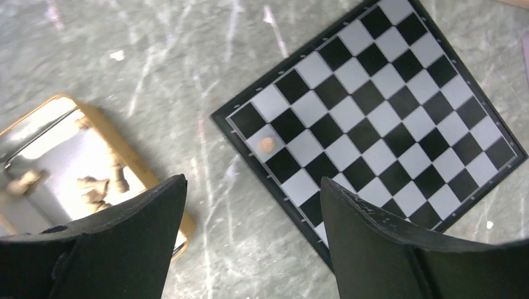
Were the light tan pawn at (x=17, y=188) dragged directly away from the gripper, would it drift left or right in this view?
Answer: left
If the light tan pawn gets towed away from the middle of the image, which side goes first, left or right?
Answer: left
